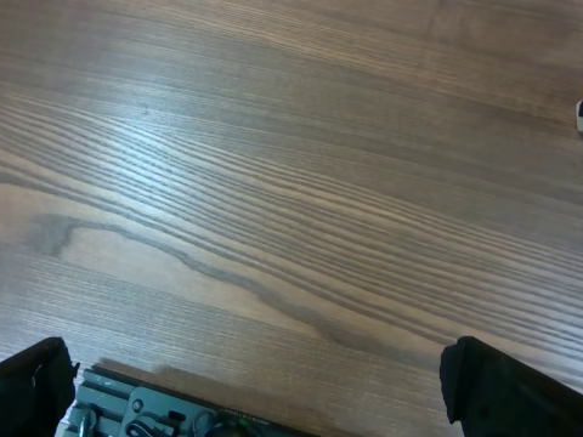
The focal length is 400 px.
Does point (x=289, y=84) fall at a range of less than 0.2 m from the camera? (yes/no)

no

Give the depth of point (x=374, y=32) relative to the camera.

Depth: 0.412 m.

Which has the larger depth value, point (x=381, y=37) or point (x=326, y=391)?

My answer is point (x=381, y=37).

the camera and point (x=448, y=199) less than 0.9 m apart? (yes/no)

yes

